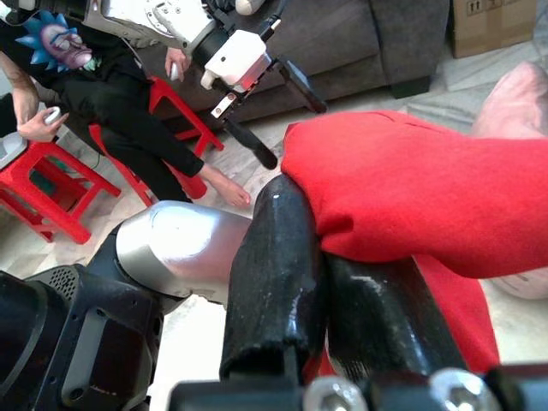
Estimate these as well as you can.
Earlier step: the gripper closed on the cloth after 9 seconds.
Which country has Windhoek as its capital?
Namibia
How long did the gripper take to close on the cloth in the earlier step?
It took 9 seconds to close on the cloth.
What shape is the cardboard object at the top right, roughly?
Boxy, with flat sides
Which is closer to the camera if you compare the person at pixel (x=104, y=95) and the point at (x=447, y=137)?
point at (x=447, y=137)
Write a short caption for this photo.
Robot gripper holding red cloth
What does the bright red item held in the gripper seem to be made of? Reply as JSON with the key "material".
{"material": "fabric"}
